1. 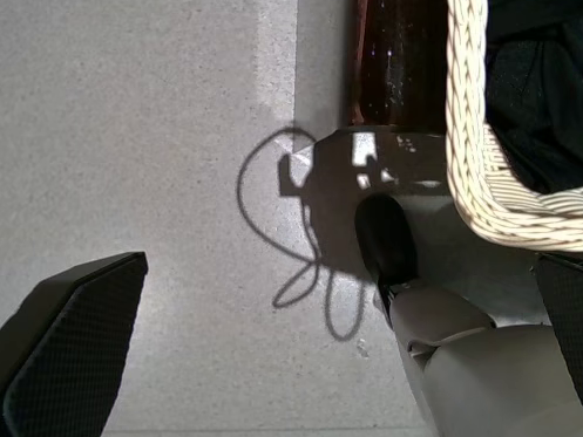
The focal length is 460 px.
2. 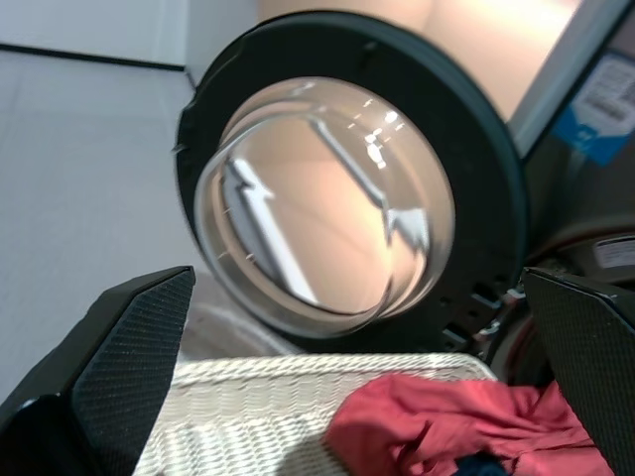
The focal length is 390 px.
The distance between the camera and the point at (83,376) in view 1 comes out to 8.0 cm.
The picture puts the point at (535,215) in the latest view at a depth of 39.1 cm.
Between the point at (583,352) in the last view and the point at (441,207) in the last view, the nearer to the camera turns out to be the point at (583,352) in the last view.
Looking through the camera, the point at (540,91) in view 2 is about 35.8 cm away.
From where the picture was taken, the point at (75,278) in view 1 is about 8.4 cm away.
